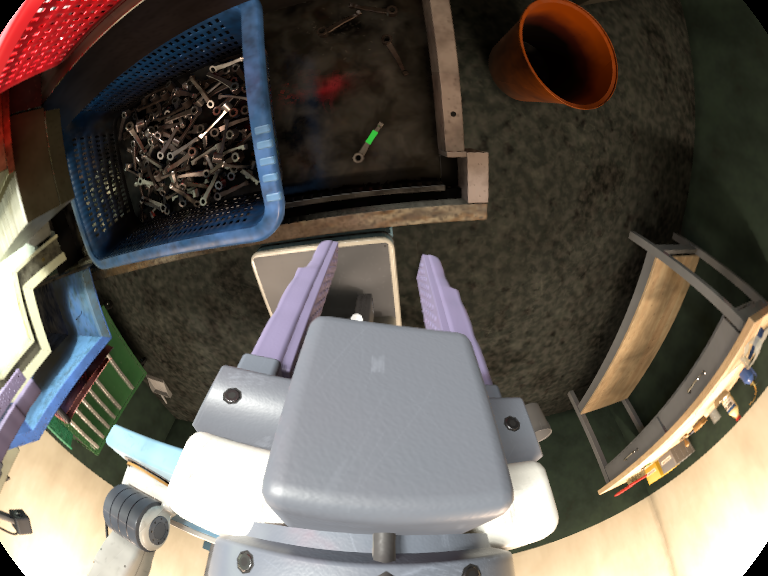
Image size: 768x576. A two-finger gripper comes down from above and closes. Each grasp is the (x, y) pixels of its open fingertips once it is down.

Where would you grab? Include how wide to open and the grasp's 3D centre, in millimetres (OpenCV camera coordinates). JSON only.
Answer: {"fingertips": [[388, 31], [397, 82]], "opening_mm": 89, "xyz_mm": [14, -342, 309]}

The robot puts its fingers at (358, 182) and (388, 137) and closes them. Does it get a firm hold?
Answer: No

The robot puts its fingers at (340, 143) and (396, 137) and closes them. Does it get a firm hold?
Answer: No

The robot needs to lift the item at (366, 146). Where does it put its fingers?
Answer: [[354, 164], [385, 118]]

